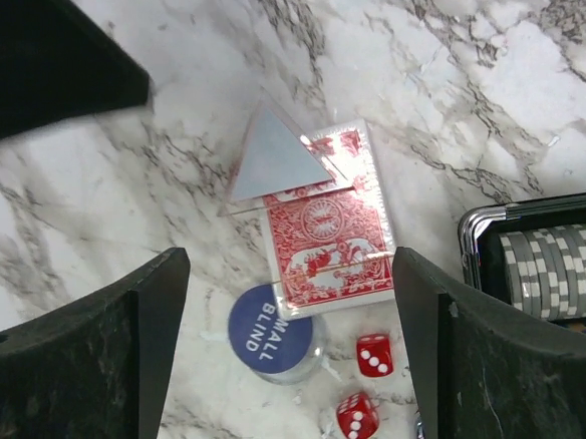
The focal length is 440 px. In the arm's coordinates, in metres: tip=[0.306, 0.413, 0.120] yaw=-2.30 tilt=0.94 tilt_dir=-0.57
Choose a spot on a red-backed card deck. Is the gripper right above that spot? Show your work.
Red-backed card deck: pixel (327, 233)
Going straight down, the gripper lands at: (326, 245)
Offset right in the picture ≈ 0.000 m
Offset up in the picture ≈ 0.006 m
Picture right, in the arm's axes = (cos(yaw), sin(yaw)) = (cos(-2.30), sin(-2.30)) = (-0.666, -0.746)
Picture up, in the arm's axes = (-sin(yaw), cos(yaw)) = (0.746, -0.666)
Move = offset right * picture right + offset up * picture up = 0.000 * (-0.666, -0.746) + 0.006 * (0.746, -0.666) = (0.004, -0.004) m
New position = tip + move = (0.306, 0.413) + (0.004, -0.004) = (0.310, 0.409) m
Length of the move = sqrt(0.004^2 + (-0.004)^2) = 0.006 m
Lined up (within 0.02 m)? 0.006 < 0.02, so yes
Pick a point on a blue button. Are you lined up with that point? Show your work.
Blue button: pixel (271, 341)
Going straight down, the gripper lands at: (326, 245)
Offset right in the picture ≈ -0.034 m
Offset up in the picture ≈ -0.053 m
Picture right, in the arm's axes = (cos(yaw), sin(yaw)) = (cos(-2.30), sin(-2.30)) = (-0.666, -0.746)
Picture up, in the arm's axes = (-sin(yaw), cos(yaw)) = (0.746, -0.666)
Move = offset right * picture right + offset up * picture up = -0.034 * (-0.666, -0.746) + (-0.053) * (0.746, -0.666) = (-0.017, 0.061) m
New position = tip + move = (0.306, 0.413) + (-0.017, 0.061) = (0.289, 0.474) m
Length of the move = sqrt((-0.017)^2 + 0.061^2) = 0.063 m
Lined up (within 0.02 m)? 0.063 >= 0.02, so no
